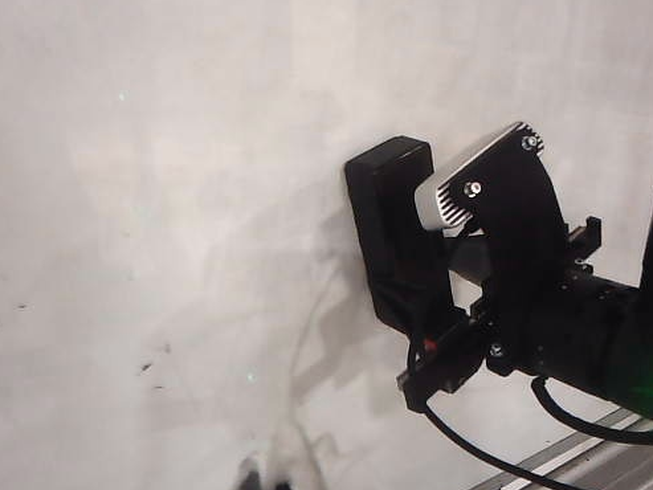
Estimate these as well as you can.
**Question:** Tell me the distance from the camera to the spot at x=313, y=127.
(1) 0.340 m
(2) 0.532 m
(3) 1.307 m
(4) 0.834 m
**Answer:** 1

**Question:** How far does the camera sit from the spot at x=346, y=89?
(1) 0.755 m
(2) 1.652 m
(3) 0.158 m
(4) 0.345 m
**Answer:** 4

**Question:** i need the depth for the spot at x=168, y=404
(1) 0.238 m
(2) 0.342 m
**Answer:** 2

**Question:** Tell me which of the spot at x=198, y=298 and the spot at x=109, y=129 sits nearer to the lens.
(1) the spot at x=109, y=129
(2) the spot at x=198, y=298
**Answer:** 1

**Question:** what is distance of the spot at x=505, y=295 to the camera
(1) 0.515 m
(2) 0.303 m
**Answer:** 2

